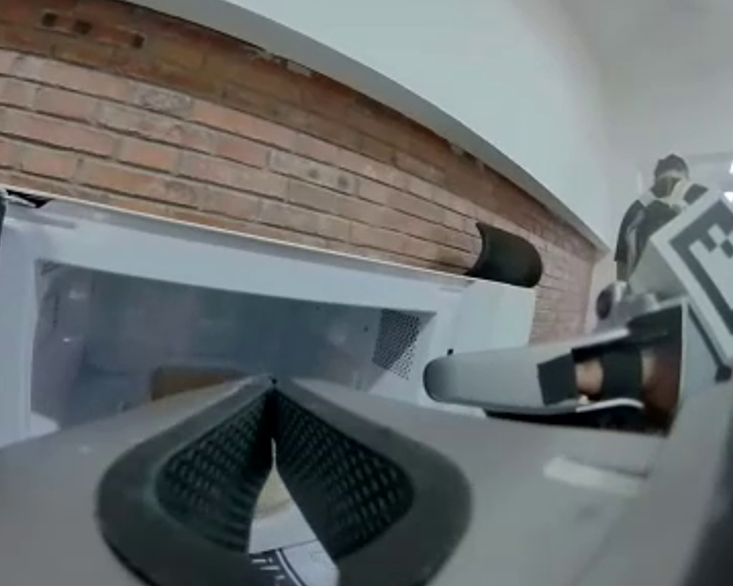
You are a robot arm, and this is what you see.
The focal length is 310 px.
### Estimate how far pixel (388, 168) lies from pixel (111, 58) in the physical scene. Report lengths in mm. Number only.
718

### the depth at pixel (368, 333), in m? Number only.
0.333

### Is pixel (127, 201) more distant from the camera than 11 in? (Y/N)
Y

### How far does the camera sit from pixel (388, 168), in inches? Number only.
31.8

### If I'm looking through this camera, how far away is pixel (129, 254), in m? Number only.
0.117

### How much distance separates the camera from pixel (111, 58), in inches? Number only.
13.0

